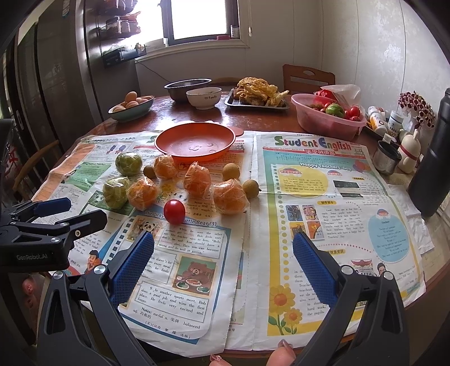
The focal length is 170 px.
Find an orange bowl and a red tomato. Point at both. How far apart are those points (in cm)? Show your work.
Orange bowl: at (194, 141), depth ≈ 34.5 cm
Red tomato: at (174, 209), depth ≈ 19.0 cm
Offset across the image ≈ 11.7 cm
Depth offset = 34.5 − 19.0 = 15.5 cm
Distance = √(offset across the image² + depth offset²) = √(11.7² + 15.5²) = 19.4 cm
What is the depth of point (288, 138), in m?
0.335
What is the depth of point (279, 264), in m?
0.159
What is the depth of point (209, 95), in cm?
45.9
